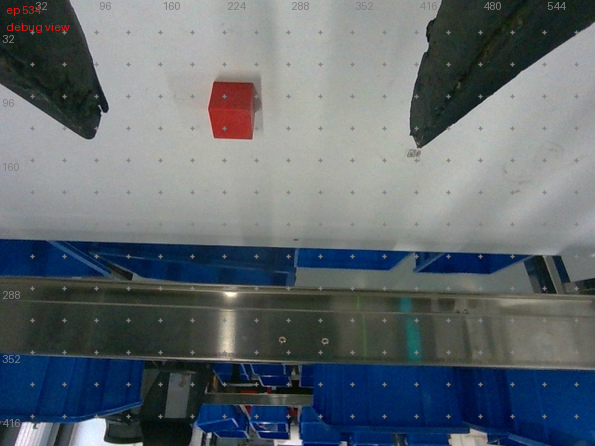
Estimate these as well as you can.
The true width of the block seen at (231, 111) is 38 mm.
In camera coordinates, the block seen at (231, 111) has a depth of 313 mm.
